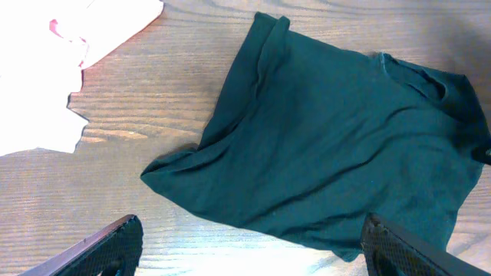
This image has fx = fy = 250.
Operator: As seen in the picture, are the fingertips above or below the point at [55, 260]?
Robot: Above.
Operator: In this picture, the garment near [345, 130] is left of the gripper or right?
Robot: Right.
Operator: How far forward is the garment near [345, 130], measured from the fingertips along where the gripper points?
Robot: 10.9in.
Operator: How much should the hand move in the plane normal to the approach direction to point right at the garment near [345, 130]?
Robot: 5.9in to the right and 3.3in down.
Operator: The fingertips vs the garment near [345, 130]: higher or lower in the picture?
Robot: Lower.
